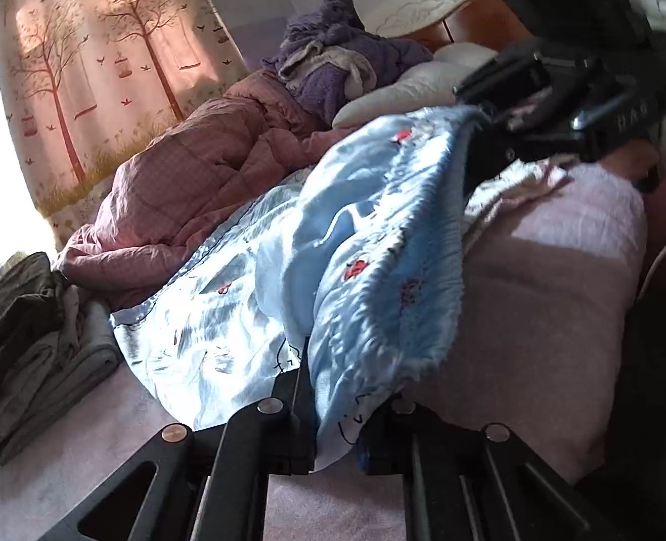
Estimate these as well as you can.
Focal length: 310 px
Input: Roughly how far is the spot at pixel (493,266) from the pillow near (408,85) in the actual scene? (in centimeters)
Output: 55.1
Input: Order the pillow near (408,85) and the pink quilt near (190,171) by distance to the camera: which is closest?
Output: pink quilt
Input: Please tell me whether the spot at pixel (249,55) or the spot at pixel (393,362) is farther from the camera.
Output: spot at pixel (249,55)
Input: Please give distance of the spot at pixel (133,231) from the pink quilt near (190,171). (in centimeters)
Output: 14.3
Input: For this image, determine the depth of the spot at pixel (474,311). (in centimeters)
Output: 15.6
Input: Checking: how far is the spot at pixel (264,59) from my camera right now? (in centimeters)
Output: 73.7
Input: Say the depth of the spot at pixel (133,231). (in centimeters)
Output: 44.5
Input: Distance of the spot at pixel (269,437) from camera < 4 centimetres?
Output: nope
